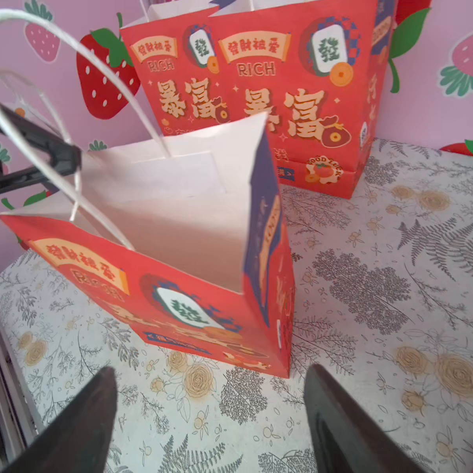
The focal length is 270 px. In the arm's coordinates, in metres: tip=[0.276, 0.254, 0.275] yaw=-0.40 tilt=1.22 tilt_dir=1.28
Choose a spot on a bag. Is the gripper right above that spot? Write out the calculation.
Bag: at (293, 61)
Going straight down, the gripper lands at: (281, 456)
Gap right in the image ≈ 0.097 m
Gap up in the image ≈ 0.355 m
Image right, in the arm's axes = (cos(yaw), sin(yaw)) = (cos(-0.40), sin(-0.40)) = (0.921, -0.389)
Image up, in the arm's axes = (-sin(yaw), cos(yaw)) = (0.389, 0.921)
Move = gap right × image right + gap up × image up = 0.097 × (0.921, -0.389) + 0.355 × (0.389, 0.921) = (0.227, 0.289) m
Target = tip + move = (0.276, 0.254) + (0.227, 0.289) = (0.503, 0.543) m
Distance to move = √(0.227² + 0.289²) = 0.367 m
Lined up (within 0.02 m)? 0.367 ≥ 0.02, so no
